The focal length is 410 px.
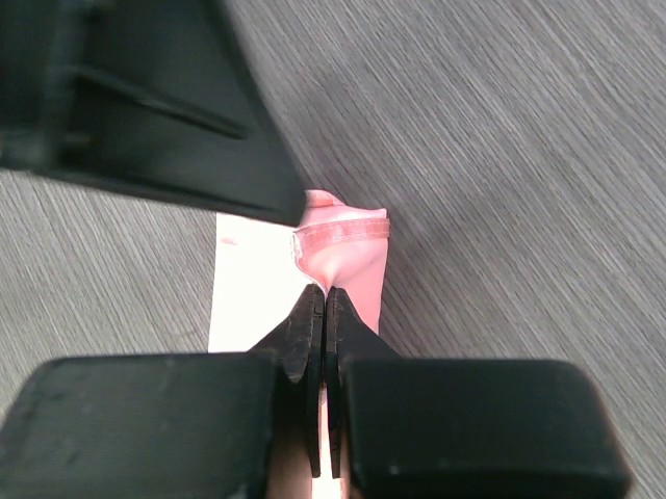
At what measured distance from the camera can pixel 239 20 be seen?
0.771 feet

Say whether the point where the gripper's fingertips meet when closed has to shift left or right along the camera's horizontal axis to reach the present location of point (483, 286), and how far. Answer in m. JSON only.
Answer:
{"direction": "right", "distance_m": 0.075}

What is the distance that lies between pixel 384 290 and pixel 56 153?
151 millimetres

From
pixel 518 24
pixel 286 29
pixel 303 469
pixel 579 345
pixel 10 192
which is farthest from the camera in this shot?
pixel 10 192

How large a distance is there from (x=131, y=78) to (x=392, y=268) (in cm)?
14.3

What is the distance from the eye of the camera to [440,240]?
203 mm

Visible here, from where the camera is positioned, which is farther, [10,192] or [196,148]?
[10,192]

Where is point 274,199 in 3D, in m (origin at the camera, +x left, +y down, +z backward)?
(0.020, -0.016, -0.134)

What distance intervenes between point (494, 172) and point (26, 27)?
18.6cm

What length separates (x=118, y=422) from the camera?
3.2cm

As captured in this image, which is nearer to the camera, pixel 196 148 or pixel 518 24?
pixel 196 148

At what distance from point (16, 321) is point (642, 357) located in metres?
0.334

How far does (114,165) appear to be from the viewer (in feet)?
0.335

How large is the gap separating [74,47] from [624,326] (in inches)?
8.95

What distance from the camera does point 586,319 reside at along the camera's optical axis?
18.8 cm

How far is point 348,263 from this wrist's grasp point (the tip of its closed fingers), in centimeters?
1.5

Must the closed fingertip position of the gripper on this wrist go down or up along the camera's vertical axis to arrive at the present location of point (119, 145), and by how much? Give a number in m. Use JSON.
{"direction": "up", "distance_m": 0.044}

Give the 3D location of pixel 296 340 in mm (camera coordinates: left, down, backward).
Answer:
(9, 21, -94)

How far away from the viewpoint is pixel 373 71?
0.715 ft

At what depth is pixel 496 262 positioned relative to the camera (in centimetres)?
19.7

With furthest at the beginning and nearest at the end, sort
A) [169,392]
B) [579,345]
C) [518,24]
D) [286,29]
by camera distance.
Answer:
[286,29]
[518,24]
[579,345]
[169,392]

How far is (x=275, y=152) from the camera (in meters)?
0.129

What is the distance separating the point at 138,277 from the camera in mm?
230

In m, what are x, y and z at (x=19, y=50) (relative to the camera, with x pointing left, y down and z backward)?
(0.060, -0.038, -0.077)

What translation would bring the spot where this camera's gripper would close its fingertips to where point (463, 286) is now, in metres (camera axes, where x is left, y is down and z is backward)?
(-0.066, 0.000, -0.049)

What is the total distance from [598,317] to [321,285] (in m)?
0.136

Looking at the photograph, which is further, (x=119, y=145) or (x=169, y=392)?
(x=119, y=145)
